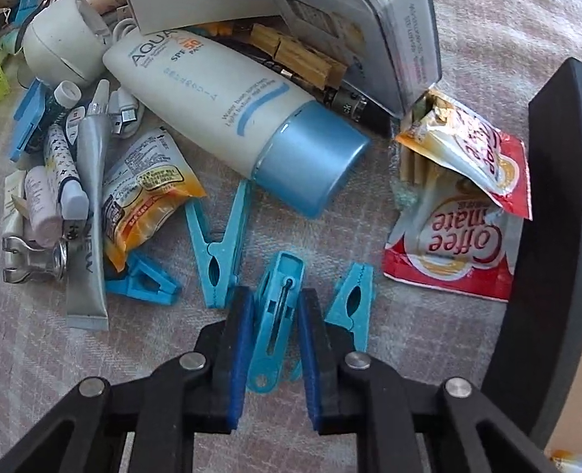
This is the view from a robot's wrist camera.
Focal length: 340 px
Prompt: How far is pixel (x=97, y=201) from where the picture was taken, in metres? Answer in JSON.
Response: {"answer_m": 0.120}

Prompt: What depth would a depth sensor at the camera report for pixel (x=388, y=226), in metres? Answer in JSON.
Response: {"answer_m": 0.135}

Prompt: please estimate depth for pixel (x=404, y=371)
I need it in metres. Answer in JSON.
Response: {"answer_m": 0.127}

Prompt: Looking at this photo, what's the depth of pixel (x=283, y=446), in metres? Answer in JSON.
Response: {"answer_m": 0.129}

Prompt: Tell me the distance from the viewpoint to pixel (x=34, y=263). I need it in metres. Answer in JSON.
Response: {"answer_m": 0.126}

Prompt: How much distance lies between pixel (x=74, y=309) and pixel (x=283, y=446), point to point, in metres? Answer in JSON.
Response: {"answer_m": 0.109}

